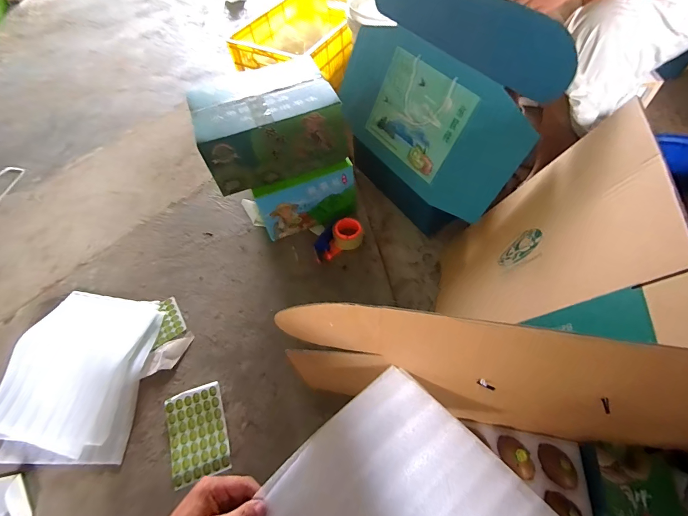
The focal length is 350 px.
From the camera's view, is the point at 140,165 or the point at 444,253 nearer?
the point at 444,253

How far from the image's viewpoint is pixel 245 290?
933mm

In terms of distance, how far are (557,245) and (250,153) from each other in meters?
0.654

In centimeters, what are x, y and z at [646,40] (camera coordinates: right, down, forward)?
(63.2, -45.6, 73.3)

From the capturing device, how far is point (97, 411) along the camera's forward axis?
0.774 metres

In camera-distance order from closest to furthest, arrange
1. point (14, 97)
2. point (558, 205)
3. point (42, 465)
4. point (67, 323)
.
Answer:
point (558, 205), point (42, 465), point (67, 323), point (14, 97)

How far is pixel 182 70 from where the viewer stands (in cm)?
140.4

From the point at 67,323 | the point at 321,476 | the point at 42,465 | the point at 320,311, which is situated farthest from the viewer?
the point at 67,323

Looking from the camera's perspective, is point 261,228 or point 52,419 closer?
point 52,419

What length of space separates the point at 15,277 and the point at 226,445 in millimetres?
806

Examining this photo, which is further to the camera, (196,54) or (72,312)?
(196,54)

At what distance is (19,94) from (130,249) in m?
1.128

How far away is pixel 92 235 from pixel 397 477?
43.68 inches

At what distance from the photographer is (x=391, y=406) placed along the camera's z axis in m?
0.433

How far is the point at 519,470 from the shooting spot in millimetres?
580

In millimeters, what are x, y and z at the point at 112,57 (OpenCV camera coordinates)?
(-1059, -918, 1601)

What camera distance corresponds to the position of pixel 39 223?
1115 mm

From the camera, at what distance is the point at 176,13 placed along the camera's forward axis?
5.900 ft

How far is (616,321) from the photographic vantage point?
1.484ft

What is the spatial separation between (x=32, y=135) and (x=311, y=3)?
3.956ft

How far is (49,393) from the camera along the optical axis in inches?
31.20

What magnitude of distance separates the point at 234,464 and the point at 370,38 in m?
1.081

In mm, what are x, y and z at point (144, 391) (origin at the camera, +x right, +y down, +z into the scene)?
(-459, 307, 806)
